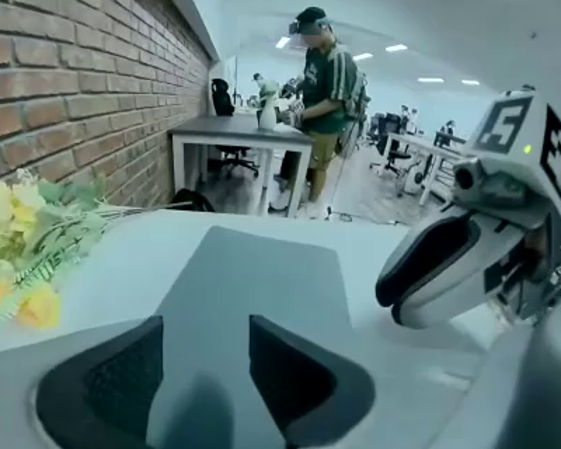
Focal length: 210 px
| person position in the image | (321,96) |
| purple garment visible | No |
